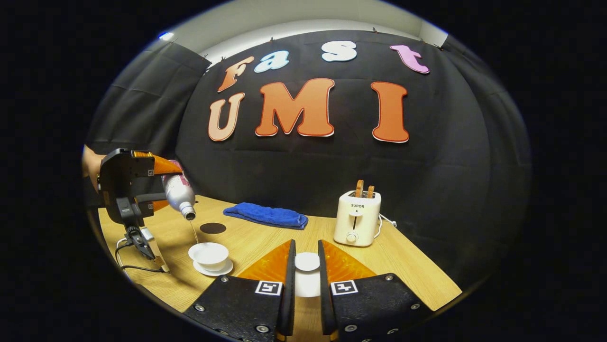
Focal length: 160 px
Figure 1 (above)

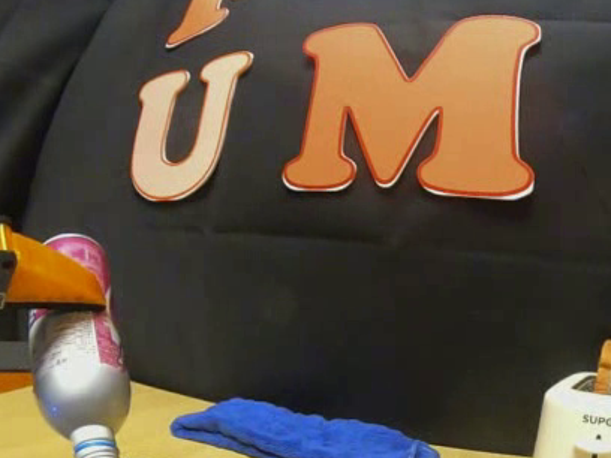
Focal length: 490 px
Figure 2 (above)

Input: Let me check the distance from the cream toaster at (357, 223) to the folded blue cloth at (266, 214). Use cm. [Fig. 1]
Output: Roughly 39.1 cm.
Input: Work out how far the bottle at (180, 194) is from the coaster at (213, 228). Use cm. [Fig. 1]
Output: About 29.8 cm.
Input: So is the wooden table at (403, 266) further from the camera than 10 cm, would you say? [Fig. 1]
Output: yes
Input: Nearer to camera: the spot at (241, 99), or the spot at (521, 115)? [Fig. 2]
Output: Looks like the spot at (521, 115).
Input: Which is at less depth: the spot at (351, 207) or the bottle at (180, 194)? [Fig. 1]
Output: The nearer one is the bottle at (180, 194).
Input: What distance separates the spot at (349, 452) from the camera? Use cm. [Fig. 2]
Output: It's about 52.2 cm away.
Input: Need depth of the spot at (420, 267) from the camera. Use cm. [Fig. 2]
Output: About 62.2 cm.
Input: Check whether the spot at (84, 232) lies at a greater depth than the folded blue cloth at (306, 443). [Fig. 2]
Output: yes
